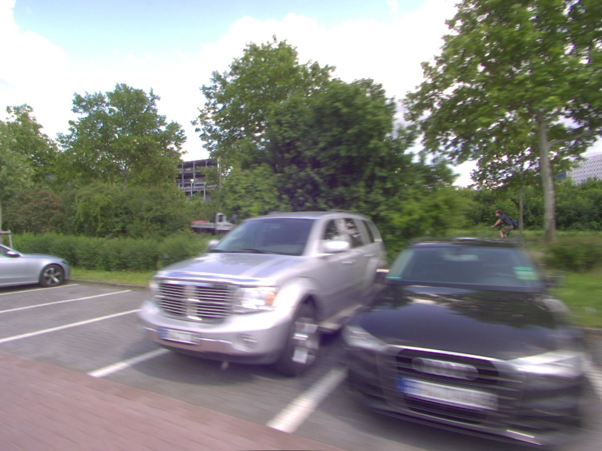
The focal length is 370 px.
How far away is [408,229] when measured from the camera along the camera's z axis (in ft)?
41.1

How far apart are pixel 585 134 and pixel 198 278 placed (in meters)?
20.8

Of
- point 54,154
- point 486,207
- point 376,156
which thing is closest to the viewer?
point 376,156

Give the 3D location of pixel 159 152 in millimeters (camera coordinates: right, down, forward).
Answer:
(-11546, -5680, 29529)

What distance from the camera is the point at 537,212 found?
43.9 meters

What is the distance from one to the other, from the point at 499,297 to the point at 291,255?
7.07 feet

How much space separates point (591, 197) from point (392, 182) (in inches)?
1706

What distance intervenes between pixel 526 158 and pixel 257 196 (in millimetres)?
31228

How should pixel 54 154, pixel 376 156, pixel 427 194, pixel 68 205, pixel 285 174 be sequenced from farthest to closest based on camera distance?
pixel 54 154 > pixel 68 205 > pixel 285 174 > pixel 427 194 > pixel 376 156

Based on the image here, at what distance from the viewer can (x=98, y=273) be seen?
40.0 ft

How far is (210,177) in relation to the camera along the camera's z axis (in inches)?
1903

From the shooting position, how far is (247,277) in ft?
12.1

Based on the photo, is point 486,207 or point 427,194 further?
point 486,207

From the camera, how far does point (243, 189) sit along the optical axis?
40.1 ft

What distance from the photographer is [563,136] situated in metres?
18.0

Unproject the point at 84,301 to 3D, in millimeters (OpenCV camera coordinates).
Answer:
(-4976, 1689, 8187)

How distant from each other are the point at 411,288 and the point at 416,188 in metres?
9.43

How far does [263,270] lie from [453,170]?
1018cm

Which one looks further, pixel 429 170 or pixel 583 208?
pixel 583 208

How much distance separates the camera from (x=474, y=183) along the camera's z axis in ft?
116

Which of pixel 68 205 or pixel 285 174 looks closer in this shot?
pixel 285 174

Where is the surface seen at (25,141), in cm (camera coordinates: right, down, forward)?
(-2655, -776, 3426)

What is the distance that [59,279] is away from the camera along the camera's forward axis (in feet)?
35.1
